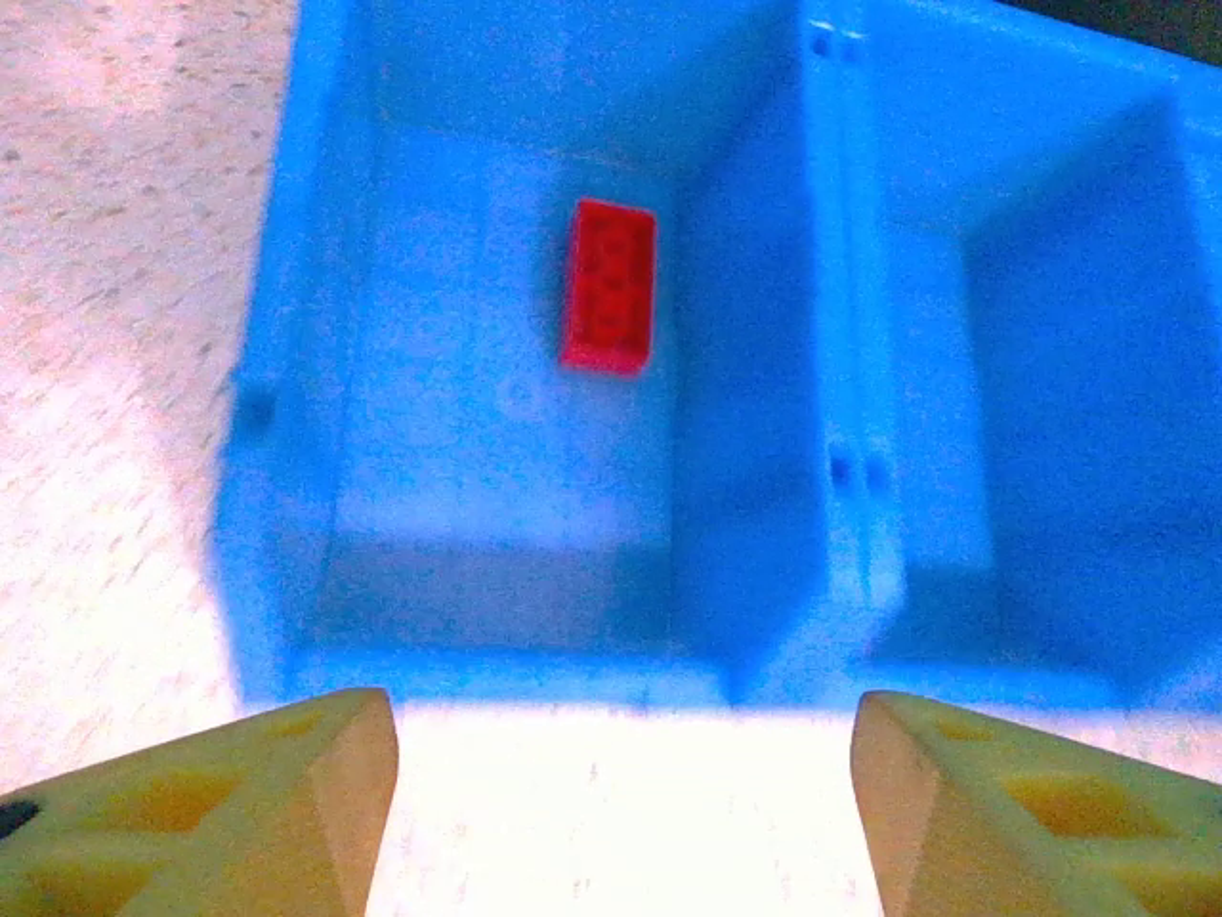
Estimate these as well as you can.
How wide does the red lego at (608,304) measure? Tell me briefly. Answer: The span of the red lego at (608,304) from edge to edge is 33 mm.
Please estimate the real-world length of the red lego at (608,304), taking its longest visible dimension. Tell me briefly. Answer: Physically, the red lego at (608,304) is about 68 mm in length.
